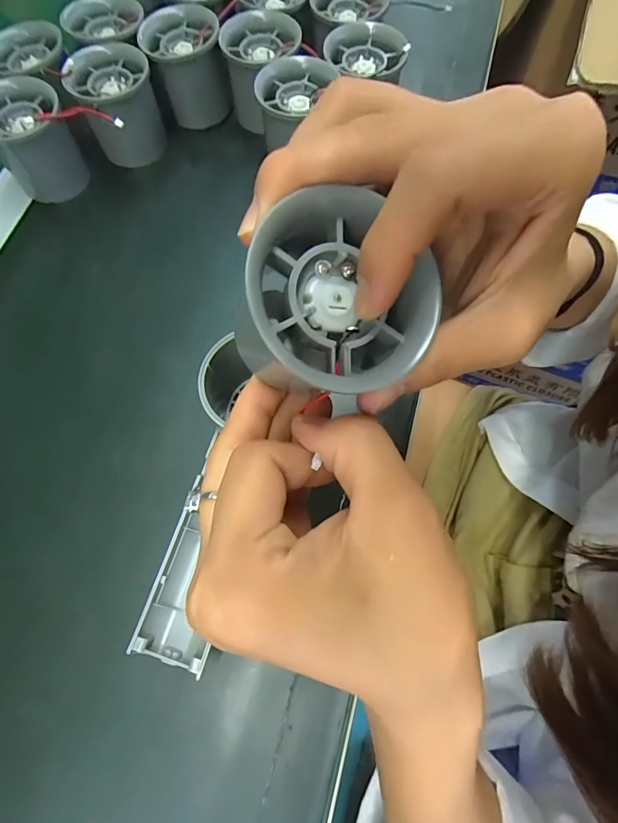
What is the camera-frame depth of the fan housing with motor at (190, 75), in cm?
31.0
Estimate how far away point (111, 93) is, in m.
0.27
